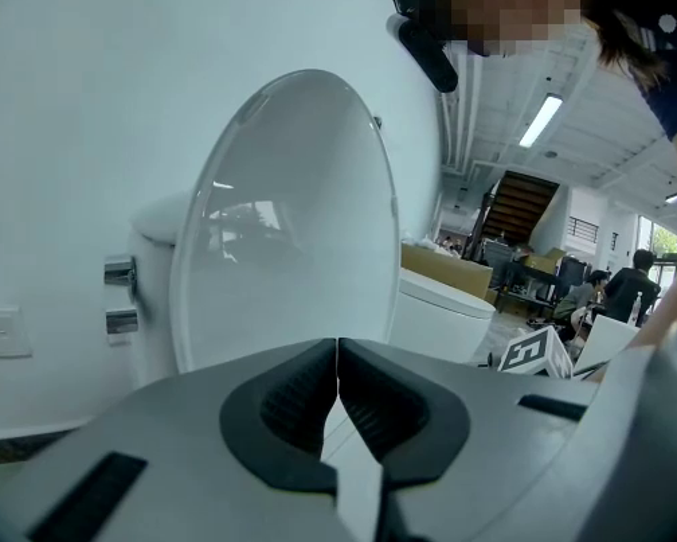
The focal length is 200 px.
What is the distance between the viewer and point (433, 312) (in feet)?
2.943

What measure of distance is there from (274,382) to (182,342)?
0.073m

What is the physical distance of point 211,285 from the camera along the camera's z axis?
117mm

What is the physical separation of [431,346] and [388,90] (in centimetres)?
138.7

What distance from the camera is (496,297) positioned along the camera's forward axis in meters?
3.118

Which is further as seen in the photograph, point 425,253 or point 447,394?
point 425,253

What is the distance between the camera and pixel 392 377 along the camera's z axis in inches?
2.89

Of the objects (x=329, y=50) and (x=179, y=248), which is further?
(x=329, y=50)

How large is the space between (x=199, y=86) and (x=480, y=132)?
163.94 inches

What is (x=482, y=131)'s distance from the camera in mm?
2576

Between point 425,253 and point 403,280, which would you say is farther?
point 425,253

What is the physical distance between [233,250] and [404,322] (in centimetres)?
96.0

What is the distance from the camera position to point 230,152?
0.107m

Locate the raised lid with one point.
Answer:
(298,236)

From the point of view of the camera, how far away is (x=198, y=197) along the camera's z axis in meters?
0.094

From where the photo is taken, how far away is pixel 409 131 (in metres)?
1.307

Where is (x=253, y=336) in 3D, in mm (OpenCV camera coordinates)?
(-67, 54, 155)

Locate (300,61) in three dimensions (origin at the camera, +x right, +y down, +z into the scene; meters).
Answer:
(-0.111, -0.603, 0.403)
